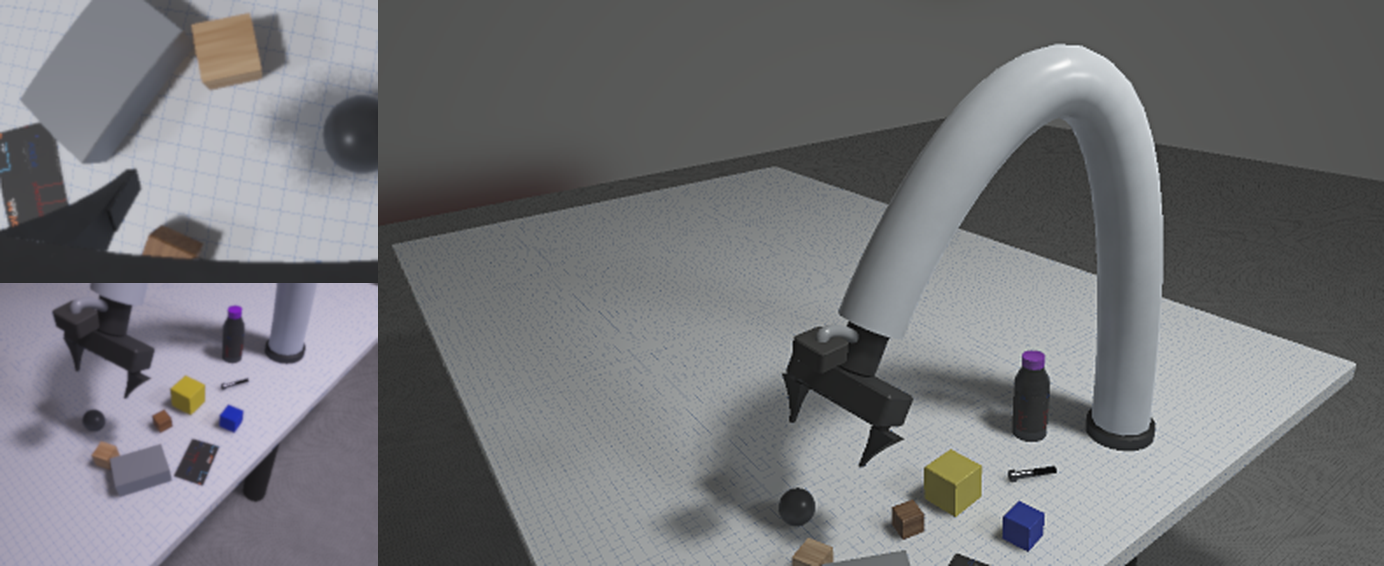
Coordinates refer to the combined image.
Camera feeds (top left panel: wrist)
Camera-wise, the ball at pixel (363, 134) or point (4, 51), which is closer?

Checking the ball at pixel (363, 134) against point (4, 51), the one with less depth is the ball at pixel (363, 134).

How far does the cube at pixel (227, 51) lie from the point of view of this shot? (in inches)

The photo places the cube at pixel (227, 51) at a depth of 7.8in.

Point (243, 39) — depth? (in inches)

The estimated depth of point (243, 39) from the camera is 7.8in.

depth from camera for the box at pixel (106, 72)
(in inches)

The camera sees the box at pixel (106, 72) at a depth of 8.2in.

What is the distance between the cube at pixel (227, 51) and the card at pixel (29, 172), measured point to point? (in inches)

Taking depth into account, the cube at pixel (227, 51) and the card at pixel (29, 172) are 6.1in apart.

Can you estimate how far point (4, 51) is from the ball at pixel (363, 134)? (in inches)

The distance from the ball at pixel (363, 134) to point (4, 51) is 9.5in.

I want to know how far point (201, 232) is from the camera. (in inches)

The distance between the lens and point (201, 232) is 9.1in.

